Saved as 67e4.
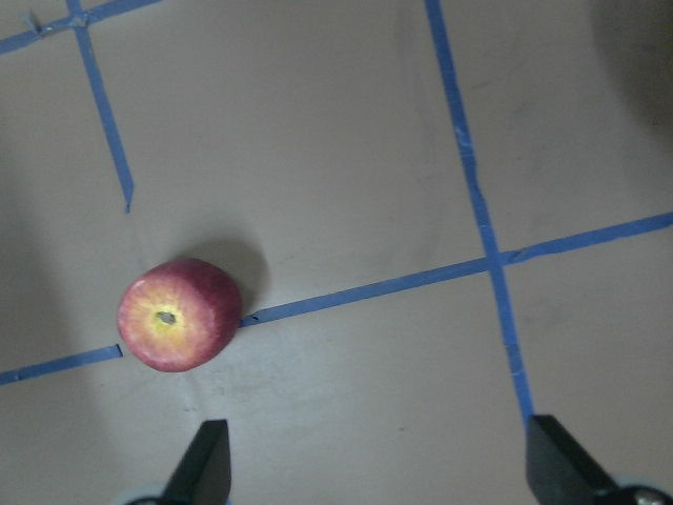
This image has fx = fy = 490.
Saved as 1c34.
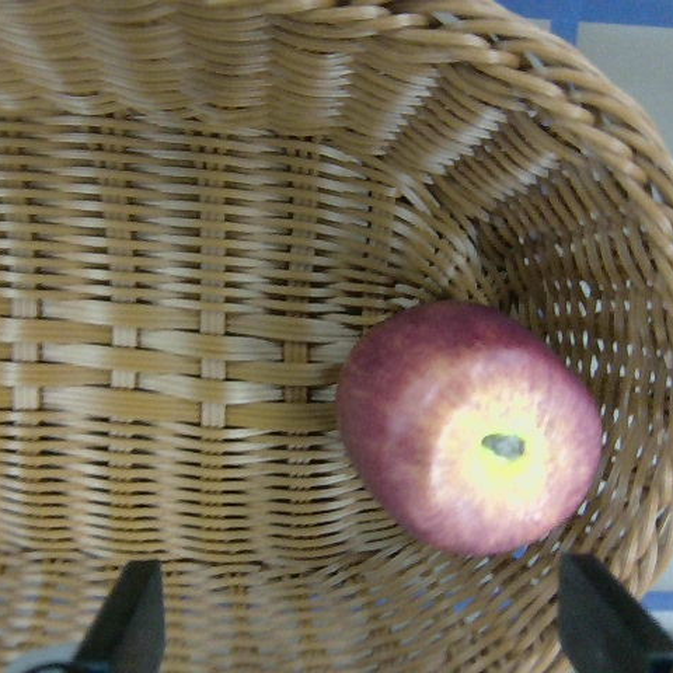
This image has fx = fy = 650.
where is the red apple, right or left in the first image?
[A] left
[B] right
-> A
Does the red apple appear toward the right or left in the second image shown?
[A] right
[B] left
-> A
